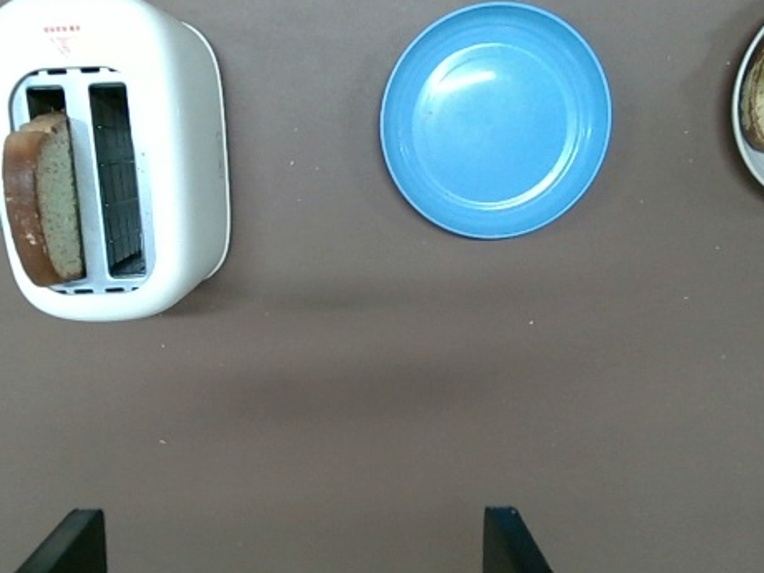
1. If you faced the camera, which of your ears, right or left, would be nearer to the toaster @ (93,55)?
right
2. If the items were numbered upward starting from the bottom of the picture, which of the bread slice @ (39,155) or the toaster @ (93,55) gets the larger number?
the toaster
